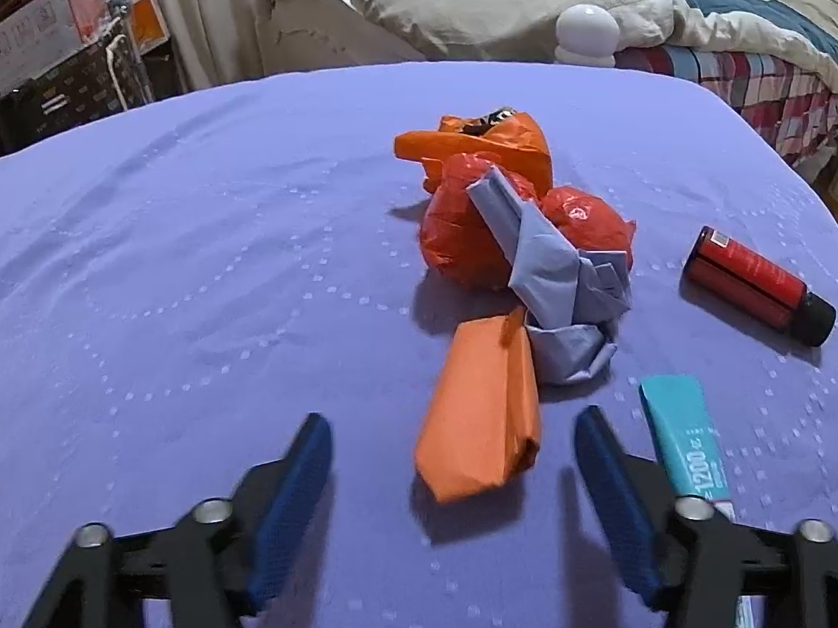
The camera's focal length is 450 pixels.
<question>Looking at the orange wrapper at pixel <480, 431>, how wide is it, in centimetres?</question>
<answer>3.0 cm</answer>
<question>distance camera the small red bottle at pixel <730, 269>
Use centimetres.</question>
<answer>15.4 cm</answer>
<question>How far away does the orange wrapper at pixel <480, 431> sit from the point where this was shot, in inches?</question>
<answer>4.3 in</answer>
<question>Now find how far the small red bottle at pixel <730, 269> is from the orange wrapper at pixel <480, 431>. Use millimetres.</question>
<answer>121 mm</answer>
